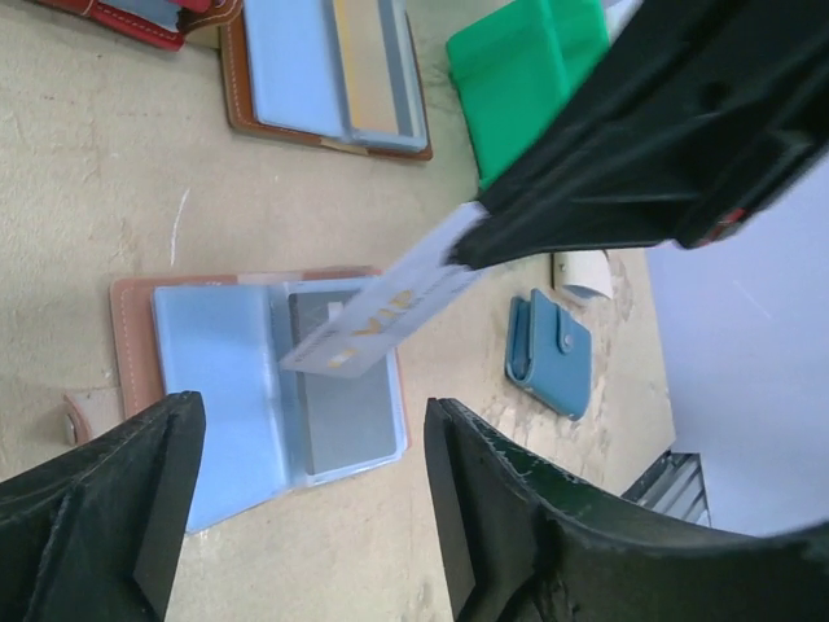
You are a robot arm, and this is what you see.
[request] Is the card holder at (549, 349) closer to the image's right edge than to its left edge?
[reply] Yes
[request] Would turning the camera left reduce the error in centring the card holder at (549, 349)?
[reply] No
